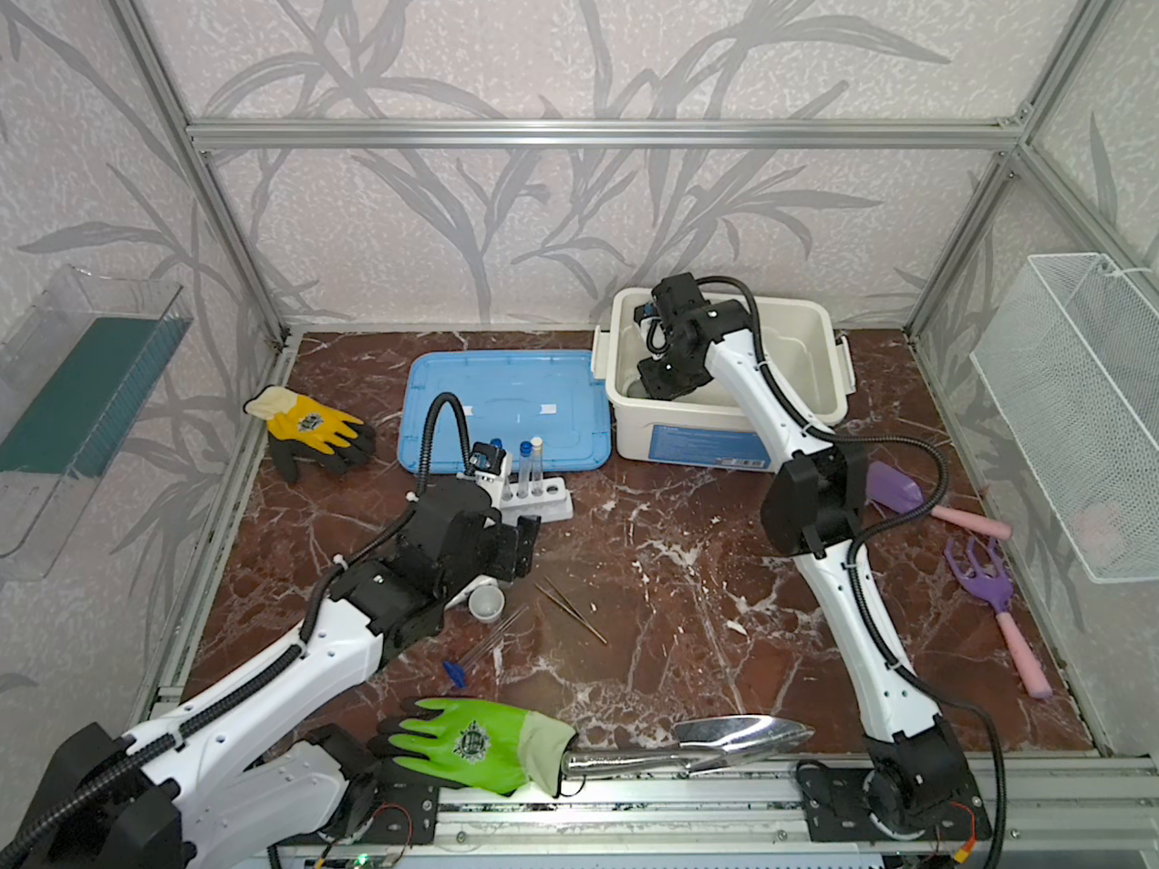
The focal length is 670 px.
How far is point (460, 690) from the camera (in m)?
0.84
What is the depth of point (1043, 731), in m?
0.81
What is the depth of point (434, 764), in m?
0.77
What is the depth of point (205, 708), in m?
0.46
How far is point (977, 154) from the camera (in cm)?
102.3
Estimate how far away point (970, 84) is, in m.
0.94
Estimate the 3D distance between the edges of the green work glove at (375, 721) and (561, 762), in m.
0.23
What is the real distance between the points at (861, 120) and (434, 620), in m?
0.90
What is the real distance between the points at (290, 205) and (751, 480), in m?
0.86
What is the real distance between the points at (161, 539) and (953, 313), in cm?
132.8
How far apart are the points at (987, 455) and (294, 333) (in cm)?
123.7
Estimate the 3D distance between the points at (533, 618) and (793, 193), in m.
0.77
